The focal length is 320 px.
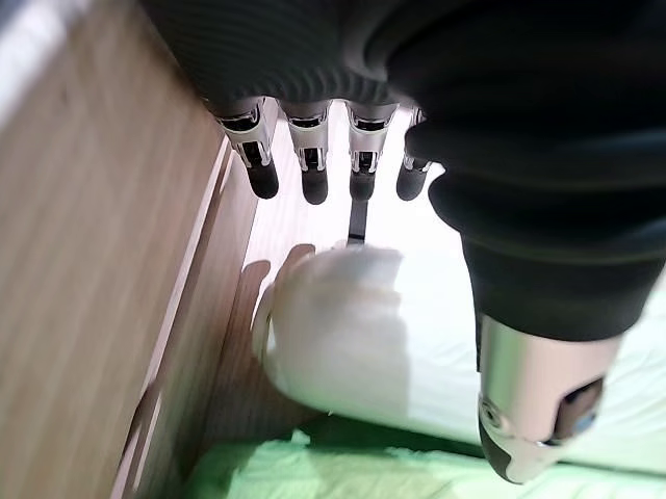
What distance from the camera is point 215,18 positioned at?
6.1 cm

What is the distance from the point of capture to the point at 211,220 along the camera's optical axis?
4.94 inches

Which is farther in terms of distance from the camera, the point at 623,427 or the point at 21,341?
the point at 623,427

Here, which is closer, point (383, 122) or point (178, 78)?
point (178, 78)

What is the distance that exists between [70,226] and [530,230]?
0.251 feet

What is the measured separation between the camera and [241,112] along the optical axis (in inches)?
3.87

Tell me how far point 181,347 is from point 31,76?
8.6 cm

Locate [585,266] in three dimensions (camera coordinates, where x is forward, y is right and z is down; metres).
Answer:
(0.055, 0.041, 0.000)

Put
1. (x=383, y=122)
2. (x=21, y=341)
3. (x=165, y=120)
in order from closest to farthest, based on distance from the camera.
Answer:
(x=21, y=341) < (x=165, y=120) < (x=383, y=122)

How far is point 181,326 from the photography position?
10.8 cm

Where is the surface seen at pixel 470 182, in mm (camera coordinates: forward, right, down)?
(58, 23, -15)

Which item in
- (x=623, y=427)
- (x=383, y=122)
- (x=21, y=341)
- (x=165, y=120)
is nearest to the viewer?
(x=21, y=341)

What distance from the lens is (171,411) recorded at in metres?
0.109

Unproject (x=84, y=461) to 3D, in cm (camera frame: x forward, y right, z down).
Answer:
(7.0, -5.4, 4.1)

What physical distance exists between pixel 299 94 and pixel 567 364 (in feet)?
0.279

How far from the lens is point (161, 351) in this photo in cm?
9.7

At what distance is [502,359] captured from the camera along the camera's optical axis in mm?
74

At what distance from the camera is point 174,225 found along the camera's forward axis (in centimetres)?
9.2

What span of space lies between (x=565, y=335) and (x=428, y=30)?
2.32 inches

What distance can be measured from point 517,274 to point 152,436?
108 millimetres

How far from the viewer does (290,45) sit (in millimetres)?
65

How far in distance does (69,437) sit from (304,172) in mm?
124

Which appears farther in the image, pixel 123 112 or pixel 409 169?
pixel 409 169
